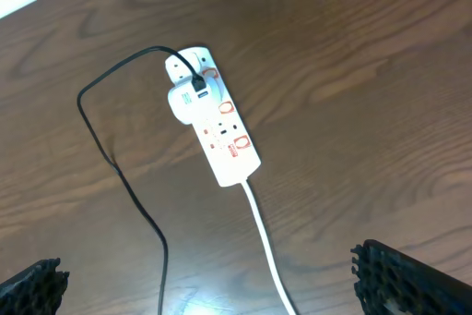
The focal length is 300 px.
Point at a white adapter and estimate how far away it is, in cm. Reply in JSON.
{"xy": [204, 109], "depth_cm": 39.3}
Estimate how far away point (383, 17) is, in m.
0.425
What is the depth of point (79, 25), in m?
0.485
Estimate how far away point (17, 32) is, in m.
0.499
